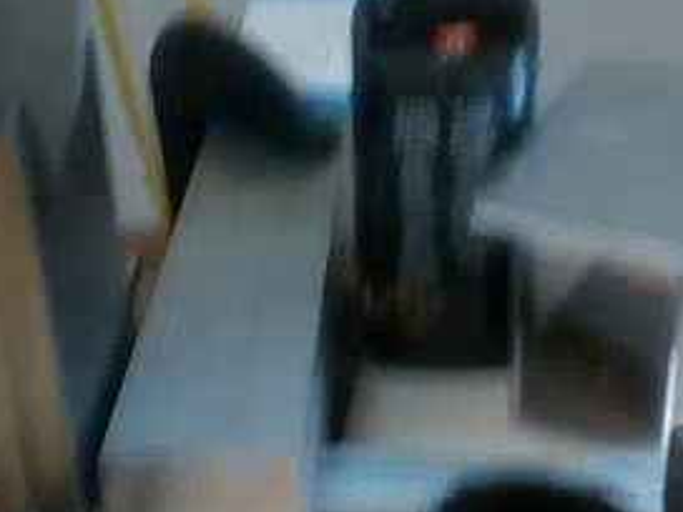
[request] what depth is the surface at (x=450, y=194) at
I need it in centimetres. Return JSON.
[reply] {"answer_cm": 68.4}
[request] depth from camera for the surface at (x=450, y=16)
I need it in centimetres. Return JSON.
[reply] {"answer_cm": 72.8}
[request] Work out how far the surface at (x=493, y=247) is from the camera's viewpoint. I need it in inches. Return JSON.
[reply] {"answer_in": 27.6}
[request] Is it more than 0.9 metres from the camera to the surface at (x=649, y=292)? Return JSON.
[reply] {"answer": false}
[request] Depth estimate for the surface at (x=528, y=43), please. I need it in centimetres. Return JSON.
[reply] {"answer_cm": 67.7}
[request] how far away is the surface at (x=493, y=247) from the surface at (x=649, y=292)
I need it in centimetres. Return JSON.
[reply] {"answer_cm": 7.2}
